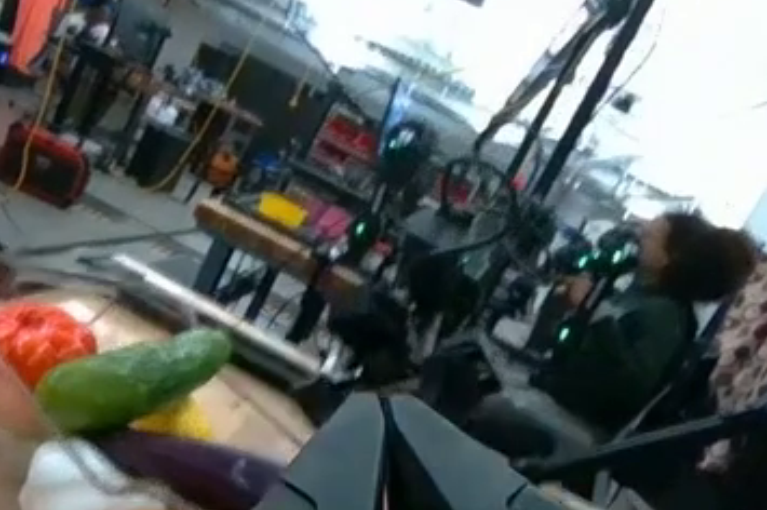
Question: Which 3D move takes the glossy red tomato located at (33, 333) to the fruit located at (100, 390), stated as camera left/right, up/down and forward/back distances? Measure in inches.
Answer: right 1.9 inches / down 1.1 inches / back 1.2 inches

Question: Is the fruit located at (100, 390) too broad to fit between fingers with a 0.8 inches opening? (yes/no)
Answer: yes

